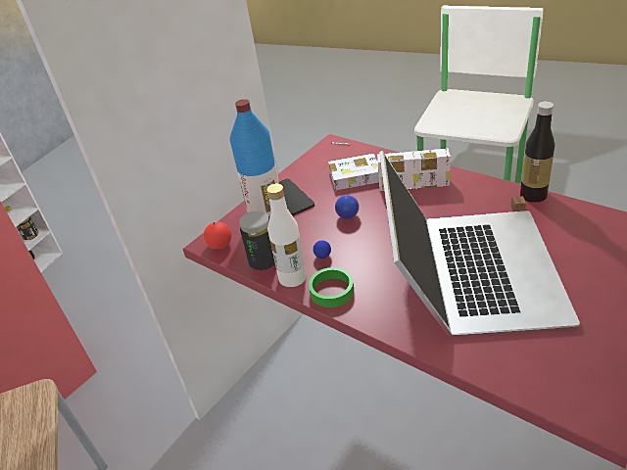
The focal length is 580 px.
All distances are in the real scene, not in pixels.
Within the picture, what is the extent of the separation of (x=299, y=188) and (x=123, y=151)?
0.447m

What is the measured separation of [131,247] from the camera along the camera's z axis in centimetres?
156.7

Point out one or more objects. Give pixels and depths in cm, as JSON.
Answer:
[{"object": "bottle", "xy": [538, 157], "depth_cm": 126.6}, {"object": "ball", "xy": [321, 249], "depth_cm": 125.3}, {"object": "box", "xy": [419, 167], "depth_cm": 140.1}]

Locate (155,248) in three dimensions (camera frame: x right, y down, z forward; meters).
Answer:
(-0.444, 0.037, 1.636)

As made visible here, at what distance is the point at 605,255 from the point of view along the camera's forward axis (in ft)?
3.873

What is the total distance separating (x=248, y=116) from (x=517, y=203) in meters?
0.626

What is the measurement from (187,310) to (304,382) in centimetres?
55.6

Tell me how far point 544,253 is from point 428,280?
0.288 meters

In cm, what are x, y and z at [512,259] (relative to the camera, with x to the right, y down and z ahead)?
(40.5, 5.1, 118.6)

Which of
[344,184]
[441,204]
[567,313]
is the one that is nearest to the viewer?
[567,313]

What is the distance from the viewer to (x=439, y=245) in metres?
1.248

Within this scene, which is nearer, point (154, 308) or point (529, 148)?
point (529, 148)

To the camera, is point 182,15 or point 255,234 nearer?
point 255,234

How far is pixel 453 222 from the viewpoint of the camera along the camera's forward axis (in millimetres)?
1301

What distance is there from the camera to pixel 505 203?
1.351 m

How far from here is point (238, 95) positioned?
1.713m

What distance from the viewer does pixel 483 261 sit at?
1.192m

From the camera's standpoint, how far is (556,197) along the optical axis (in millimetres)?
1345
